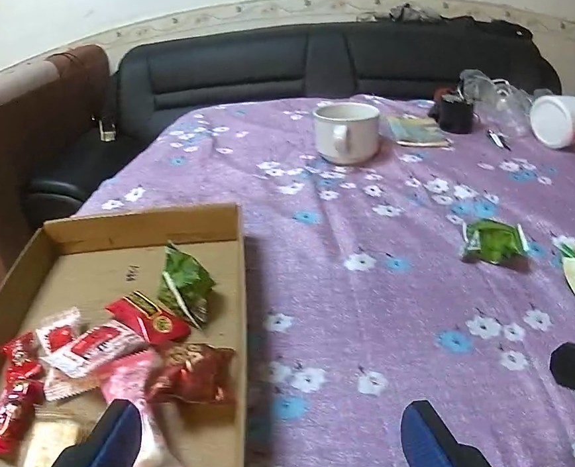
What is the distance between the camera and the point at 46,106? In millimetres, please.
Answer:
roughly 1316 mm
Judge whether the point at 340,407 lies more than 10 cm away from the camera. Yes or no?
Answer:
yes
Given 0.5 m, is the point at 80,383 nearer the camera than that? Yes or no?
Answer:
yes
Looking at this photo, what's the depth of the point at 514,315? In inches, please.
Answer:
roughly 10.8 in
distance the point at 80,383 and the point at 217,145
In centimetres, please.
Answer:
roughly 44.9 cm
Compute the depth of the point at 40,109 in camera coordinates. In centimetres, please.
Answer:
roughly 128.4 cm
